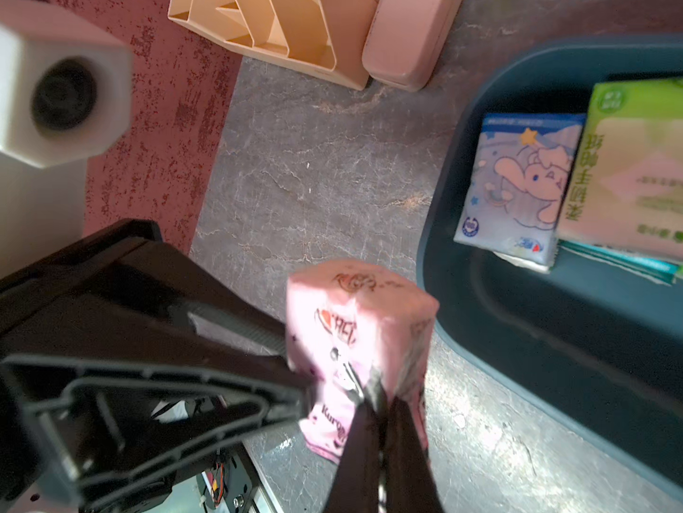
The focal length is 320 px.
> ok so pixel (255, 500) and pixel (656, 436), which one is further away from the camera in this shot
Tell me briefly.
Looks like pixel (255, 500).
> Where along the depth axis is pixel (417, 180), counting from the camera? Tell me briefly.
Estimated at 0.275 metres.
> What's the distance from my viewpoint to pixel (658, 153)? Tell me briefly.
Estimated at 0.120 metres.
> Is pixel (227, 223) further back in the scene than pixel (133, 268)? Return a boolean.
True
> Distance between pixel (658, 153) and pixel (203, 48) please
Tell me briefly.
~0.603 metres
